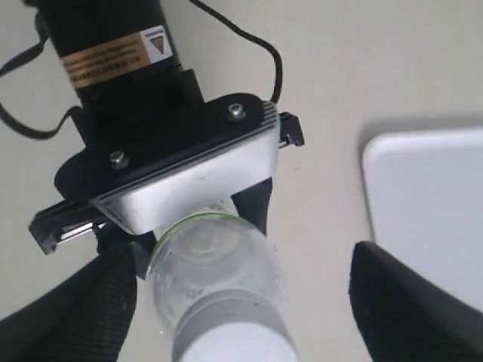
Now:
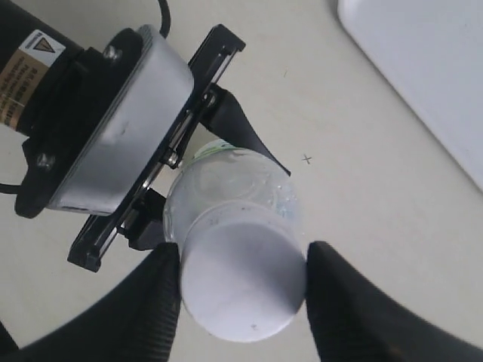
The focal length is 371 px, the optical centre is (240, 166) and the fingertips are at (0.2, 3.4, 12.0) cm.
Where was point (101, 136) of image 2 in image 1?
[185, 171]
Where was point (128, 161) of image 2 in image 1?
[187, 202]
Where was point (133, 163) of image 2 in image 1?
[188, 206]
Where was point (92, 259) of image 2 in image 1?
[51, 240]
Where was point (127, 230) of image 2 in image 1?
[101, 232]
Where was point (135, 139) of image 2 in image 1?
[206, 189]
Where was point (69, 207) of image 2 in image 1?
[110, 212]
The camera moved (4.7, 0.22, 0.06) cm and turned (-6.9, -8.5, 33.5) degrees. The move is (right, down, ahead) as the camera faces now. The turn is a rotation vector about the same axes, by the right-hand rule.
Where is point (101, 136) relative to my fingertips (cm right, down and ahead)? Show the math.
In image 1: (185, 171)
Lens distortion: small
Corrected for the turn = (185, 171) rotated by (6.9, 8.5, -33.5) degrees = (236, 143)
Parallax in x = 236 - 101 = 135 px
Pixels from centre = 236 - 240 = -4 px
Depth = (focal length * move right - pixels from centre * move ahead) / parallax = (371 * 4.7 - (-4) * 0.06) / 135 = (1743.7 - (-0.24)) / 135 = 1743.94 / 135 = 12.9 cm
Right of the camera = (x - centre x) * depth / focal length = (101 - 240) * 12.9 / 371 = -4.8 cm
Down from the camera = (y - centre y) * depth / focal length = (136 - 166) * 12.9 / 371 = -1.0 cm
Offset = (right, down, depth) - fingertips = (-4.8, -1.0, 12.9) - (0.2, 3.4, 12.0) = (-5.0, -4.4, 0.9) cm
Between the fingers? no
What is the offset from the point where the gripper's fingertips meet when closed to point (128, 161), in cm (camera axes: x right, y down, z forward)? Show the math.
In image 1: (187, 202)
Lens distortion: small
Corrected for the turn = (187, 202) rotated by (6.9, 8.5, -33.5) degrees = (255, 167)
Parallax in x = 255 - 128 = 127 px
Pixels from centre = 255 - 240 = 15 px
Depth = (focal length * move right - pixels from centre * move ahead) / parallax = (371 * 4.7 - 15 * 0.06) / 127 = (1743.7 - 0.9) / 127 = 1742.8 / 127 = 13.7 cm
Right of the camera = (x - centre x) * depth / focal length = (128 - 240) * 13.7 / 371 = -4.1 cm
Down from the camera = (y - centre y) * depth / focal length = (161 - 166) * 13.7 / 371 = -0.2 cm
Offset = (right, down, depth) - fingertips = (-4.1, -0.2, 13.7) - (0.2, 3.4, 12.0) = (-4.3, -3.6, 1.7) cm
Between the fingers? no
